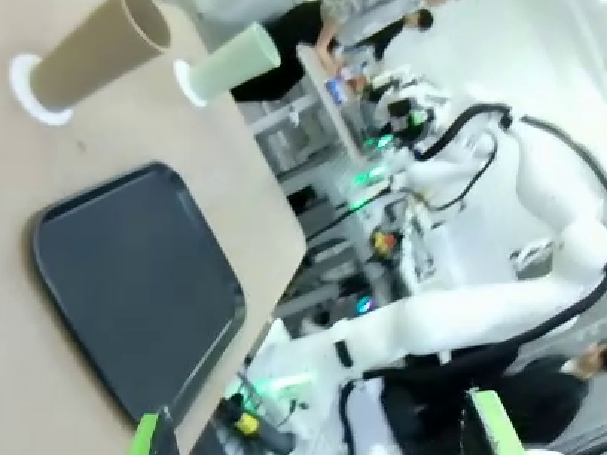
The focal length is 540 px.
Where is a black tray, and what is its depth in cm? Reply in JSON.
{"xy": [140, 281], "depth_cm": 60.9}
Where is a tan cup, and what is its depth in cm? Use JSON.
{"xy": [124, 33], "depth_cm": 50.5}
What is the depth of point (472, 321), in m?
0.90
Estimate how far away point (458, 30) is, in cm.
462.1
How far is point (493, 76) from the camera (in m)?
4.68
